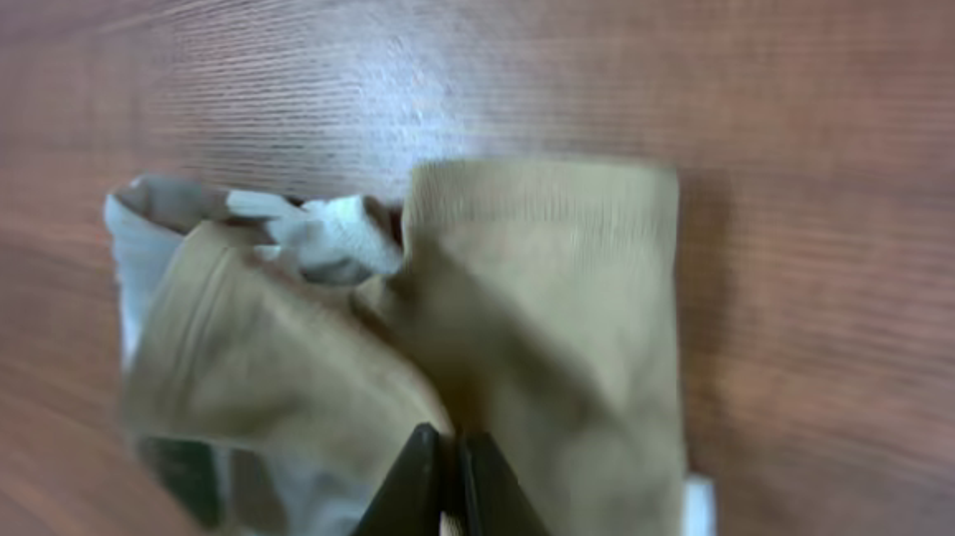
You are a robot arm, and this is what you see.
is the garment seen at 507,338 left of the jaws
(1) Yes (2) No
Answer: 2
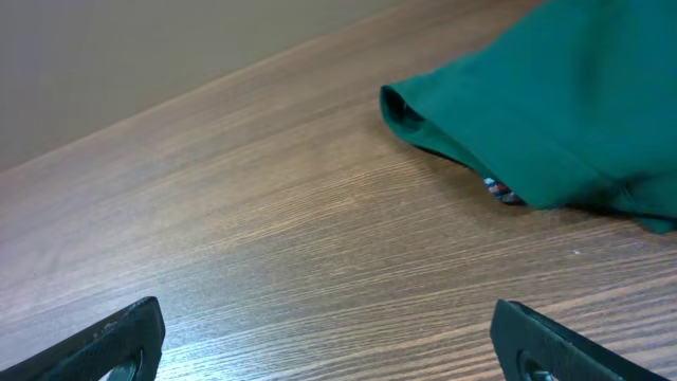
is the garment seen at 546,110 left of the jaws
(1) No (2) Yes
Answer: 1
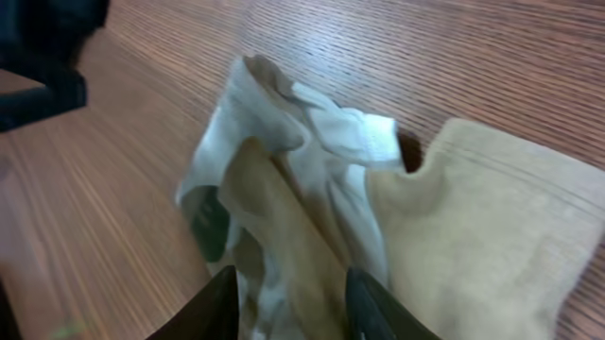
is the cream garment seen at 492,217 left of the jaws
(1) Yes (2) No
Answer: 2
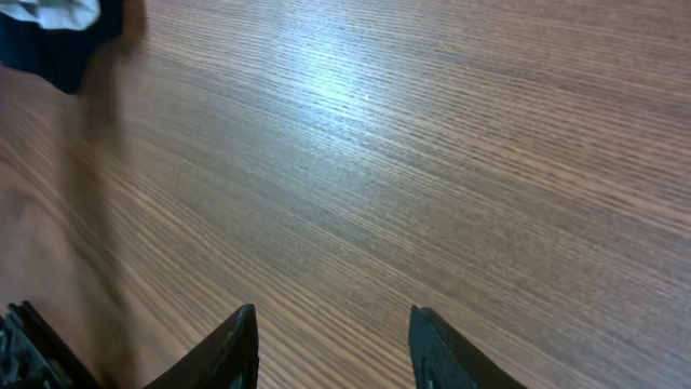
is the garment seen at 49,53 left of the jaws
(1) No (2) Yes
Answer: 2
